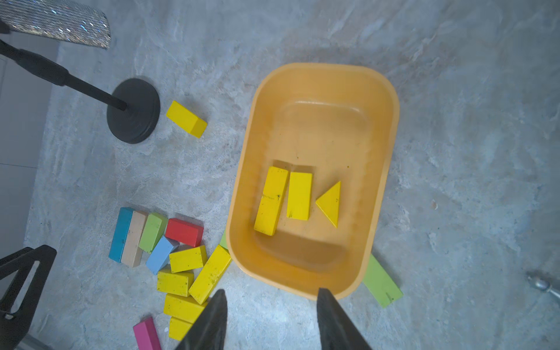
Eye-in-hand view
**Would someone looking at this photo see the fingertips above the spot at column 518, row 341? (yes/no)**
Yes.

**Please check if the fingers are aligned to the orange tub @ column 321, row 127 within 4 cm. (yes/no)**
No.

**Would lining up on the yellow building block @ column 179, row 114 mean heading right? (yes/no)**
No.

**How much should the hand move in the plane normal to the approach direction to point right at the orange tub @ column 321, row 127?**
6.9 cm to the right and 3.1 cm up.

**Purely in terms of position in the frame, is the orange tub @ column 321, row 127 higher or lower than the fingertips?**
Higher.

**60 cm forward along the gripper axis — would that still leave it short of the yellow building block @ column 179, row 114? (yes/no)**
No.

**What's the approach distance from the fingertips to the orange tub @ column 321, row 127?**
22.6 cm.

